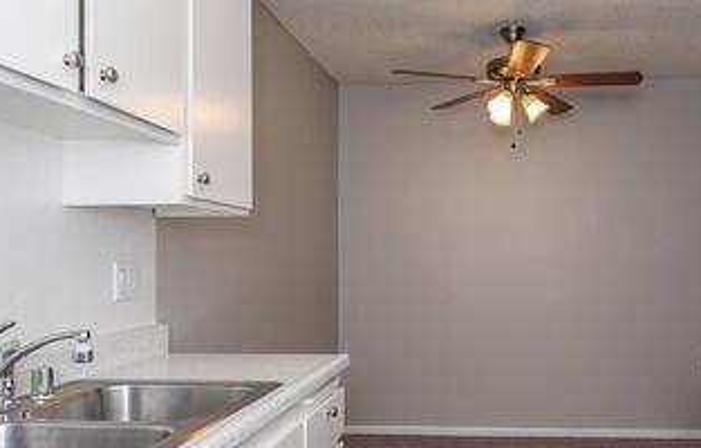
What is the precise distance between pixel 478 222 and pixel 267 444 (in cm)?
337

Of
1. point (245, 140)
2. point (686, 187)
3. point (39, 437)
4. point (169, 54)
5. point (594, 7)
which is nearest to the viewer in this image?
point (39, 437)

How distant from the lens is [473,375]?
4.60 m

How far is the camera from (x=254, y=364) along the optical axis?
6.60 feet

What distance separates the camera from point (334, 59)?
14.0 feet

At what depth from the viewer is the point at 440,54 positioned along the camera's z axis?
4057 millimetres

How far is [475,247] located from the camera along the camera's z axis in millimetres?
4644

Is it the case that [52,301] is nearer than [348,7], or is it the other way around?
[52,301]

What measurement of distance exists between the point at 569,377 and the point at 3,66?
4.00 meters

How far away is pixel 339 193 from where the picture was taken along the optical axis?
4.87 meters

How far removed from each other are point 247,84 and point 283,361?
0.88 m

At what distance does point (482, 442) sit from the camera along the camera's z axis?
4.34 m

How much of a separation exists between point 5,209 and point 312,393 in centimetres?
82

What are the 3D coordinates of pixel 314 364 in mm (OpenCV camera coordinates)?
(-93, 409, 2012)

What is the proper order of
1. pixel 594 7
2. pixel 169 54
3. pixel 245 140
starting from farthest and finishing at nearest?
pixel 594 7 > pixel 245 140 > pixel 169 54

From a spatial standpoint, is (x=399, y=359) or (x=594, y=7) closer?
(x=594, y=7)

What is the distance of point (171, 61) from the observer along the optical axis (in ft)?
5.85

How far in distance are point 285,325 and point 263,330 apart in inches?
13.5

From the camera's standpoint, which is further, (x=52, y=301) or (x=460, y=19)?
(x=460, y=19)

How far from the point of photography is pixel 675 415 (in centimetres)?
421

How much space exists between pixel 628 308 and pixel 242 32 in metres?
3.26

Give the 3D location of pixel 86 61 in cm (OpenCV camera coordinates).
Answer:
(-48, -30, 143)

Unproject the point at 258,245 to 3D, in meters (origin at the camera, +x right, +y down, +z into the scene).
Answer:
(-0.40, 0.11, 3.30)
